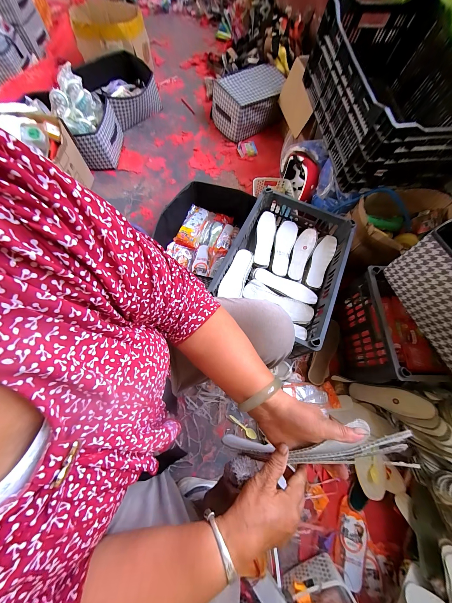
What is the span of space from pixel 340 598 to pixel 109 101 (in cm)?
215.8

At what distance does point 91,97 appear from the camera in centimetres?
109.0

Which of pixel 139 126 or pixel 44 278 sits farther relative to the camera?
pixel 139 126

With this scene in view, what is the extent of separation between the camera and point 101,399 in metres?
0.185

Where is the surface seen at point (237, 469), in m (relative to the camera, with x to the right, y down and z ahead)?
(0.016, 0.232, 0.289)

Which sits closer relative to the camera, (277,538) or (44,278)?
(44,278)

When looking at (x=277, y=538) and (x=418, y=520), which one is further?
(x=418, y=520)

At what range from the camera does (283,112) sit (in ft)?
3.840

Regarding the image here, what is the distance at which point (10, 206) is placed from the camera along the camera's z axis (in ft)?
0.414

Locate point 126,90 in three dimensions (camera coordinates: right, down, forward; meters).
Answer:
(-0.661, -1.402, 1.393)

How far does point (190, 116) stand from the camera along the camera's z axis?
138.8 centimetres

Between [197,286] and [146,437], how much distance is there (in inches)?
7.78

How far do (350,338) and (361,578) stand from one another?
682mm

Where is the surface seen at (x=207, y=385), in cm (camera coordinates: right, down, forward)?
(-6.4, 29.7, 74.2)

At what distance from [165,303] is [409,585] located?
2.981 feet

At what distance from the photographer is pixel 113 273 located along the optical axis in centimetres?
18.9

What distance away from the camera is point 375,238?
2.348 ft

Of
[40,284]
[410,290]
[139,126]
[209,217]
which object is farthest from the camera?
[139,126]

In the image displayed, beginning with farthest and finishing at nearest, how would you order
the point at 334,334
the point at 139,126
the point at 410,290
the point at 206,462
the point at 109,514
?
1. the point at 139,126
2. the point at 334,334
3. the point at 206,462
4. the point at 410,290
5. the point at 109,514

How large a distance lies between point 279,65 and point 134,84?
0.965 meters

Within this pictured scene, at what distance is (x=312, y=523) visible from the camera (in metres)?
0.629

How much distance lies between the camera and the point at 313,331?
0.628 meters
